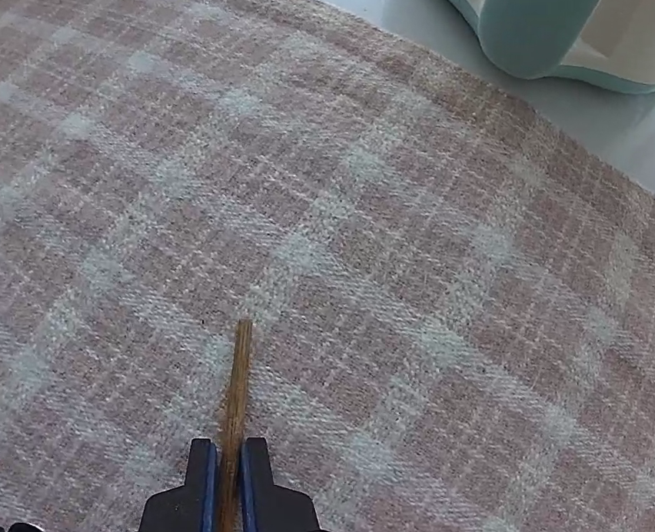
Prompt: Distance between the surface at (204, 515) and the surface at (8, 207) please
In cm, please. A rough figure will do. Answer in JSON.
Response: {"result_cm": 13}

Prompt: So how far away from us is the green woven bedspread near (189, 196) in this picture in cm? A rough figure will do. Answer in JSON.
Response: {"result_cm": null}

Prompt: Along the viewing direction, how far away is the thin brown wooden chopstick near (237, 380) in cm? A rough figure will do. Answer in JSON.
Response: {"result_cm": 13}

